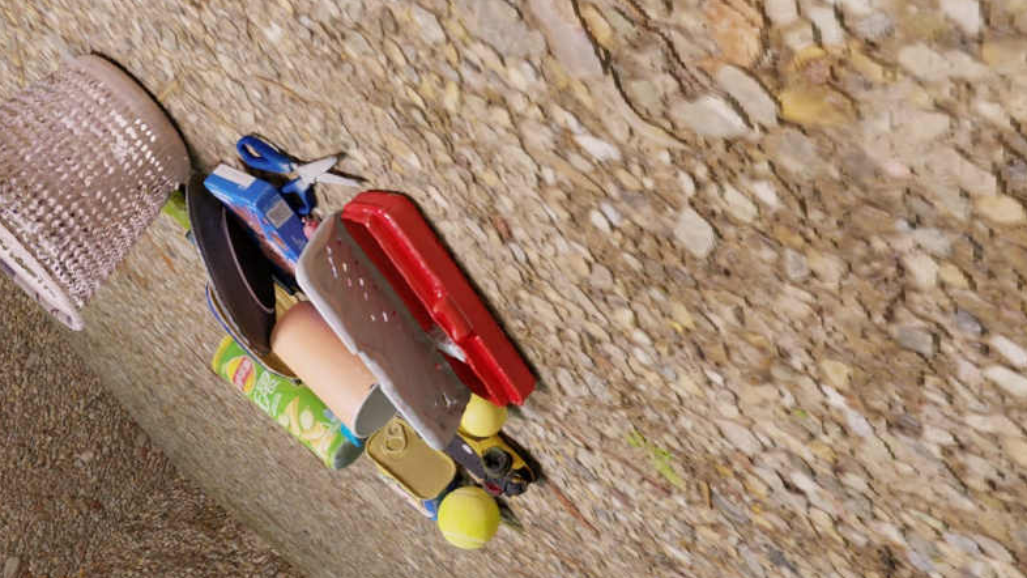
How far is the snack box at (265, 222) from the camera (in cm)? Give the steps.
Edge pixels: (206, 176), (295, 279)
Physical size across the line of sight ≈ 12.1 cm
Apparent size = √((295 − 206)² + (279 − 176)²) = 136 px
Focal length ≈ 1200 px
Depth = focal length × physical size ÷ apparent size = 1200 × 12.1 ÷ 136 = 106.8 cm
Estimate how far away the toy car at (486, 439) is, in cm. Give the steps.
Edge pixels: (463, 411), (540, 478)
Physical size across the line of sight ≈ 9.4 cm
Apparent size = √((540 − 463)² + (478 − 411)²) = 102 px
Depth = focal length × physical size ÷ apparent size = 1200 × 9.4 ÷ 102 = 110.6 cm
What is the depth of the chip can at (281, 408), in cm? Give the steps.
Edge pixels: (219, 343), (356, 459)
Physical size across the line of sight ≈ 22.0 cm
Apparent size = √((356 − 219)² + (459 − 343)²) = 180 px
Depth = focal length × physical size ÷ apparent size = 1200 × 22.0 ÷ 180 = 146.7 cm
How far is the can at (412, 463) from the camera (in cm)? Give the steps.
Edge pixels: (373, 434), (446, 494)
Physical size across the line of sight ≈ 10.3 cm
Apparent size = √((446 − 373)² + (494 − 434)²) = 94 px
Depth = focal length × physical size ÷ apparent size = 1200 × 10.3 ÷ 94 = 131.5 cm
